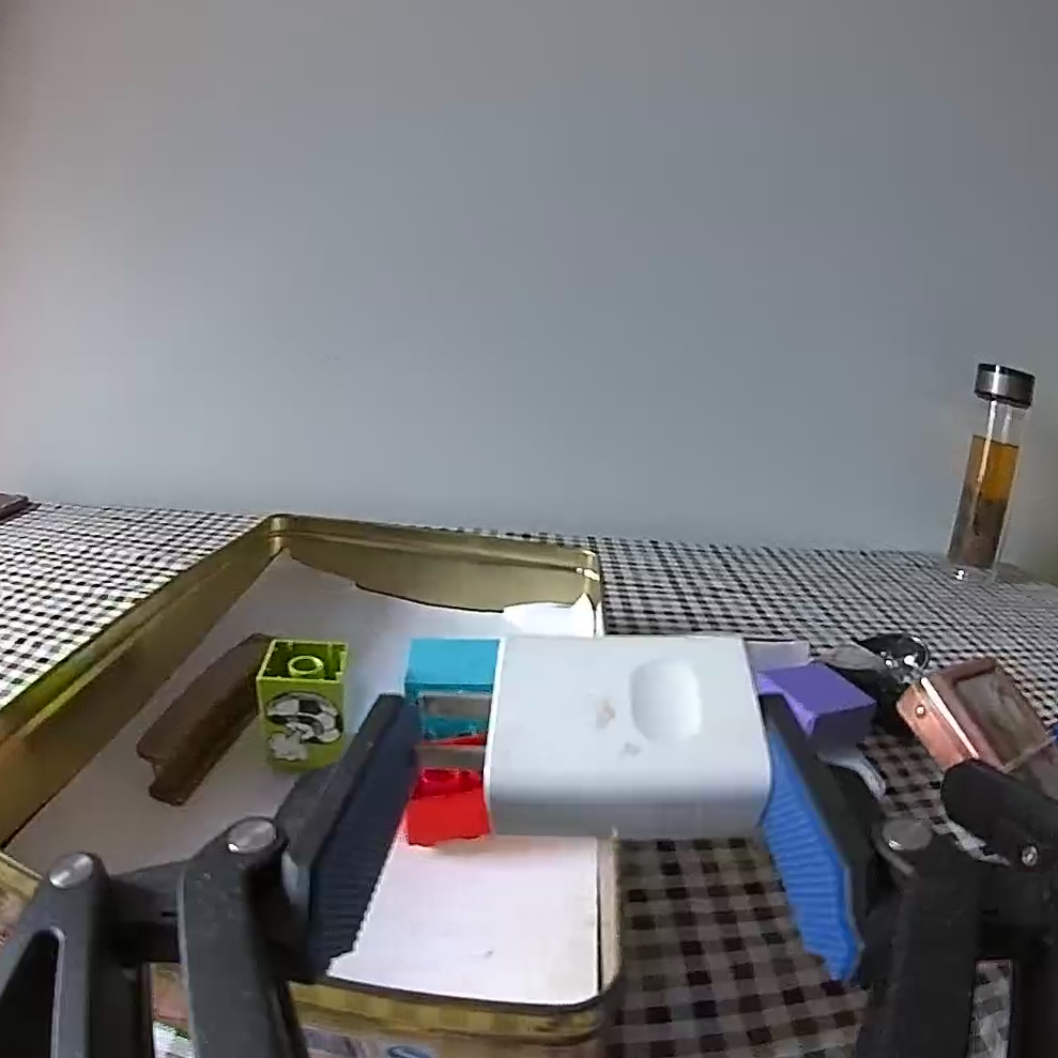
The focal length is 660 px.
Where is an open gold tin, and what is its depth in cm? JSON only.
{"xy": [96, 665], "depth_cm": 19.3}
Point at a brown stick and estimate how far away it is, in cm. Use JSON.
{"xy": [203, 730], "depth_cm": 20.1}
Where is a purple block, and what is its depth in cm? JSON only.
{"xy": [824, 703], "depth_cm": 23.7}
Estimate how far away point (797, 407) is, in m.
0.569
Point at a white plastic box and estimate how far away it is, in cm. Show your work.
Pixel: (626, 735)
Endpoints: (490, 738), (766, 738)
Size in pixels = 766 − 490 = 276 px
Physical size ≈ 4.6 cm
Distance = focal length × physical size ÷ size in pixels = 660 × 4.6 ÷ 276 = 11.0 cm
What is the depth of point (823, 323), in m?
0.548
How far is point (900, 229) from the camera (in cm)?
52.8
